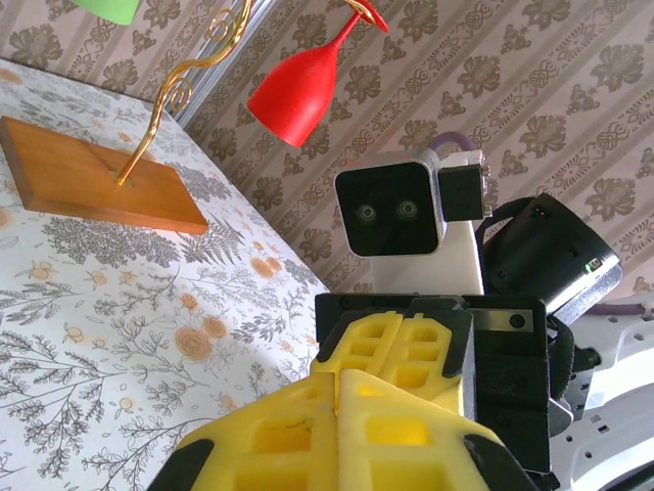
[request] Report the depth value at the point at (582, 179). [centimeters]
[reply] Estimated at 62.4 centimeters.
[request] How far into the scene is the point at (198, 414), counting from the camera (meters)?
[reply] Looks like 0.334 meters.
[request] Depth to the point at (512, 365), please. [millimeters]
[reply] Its depth is about 162 millimeters.
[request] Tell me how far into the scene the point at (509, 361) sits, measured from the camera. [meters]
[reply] Close to 0.163 meters.
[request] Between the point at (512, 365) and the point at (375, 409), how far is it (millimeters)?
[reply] The distance is about 113 millimeters.
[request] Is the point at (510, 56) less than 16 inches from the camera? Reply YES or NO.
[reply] NO
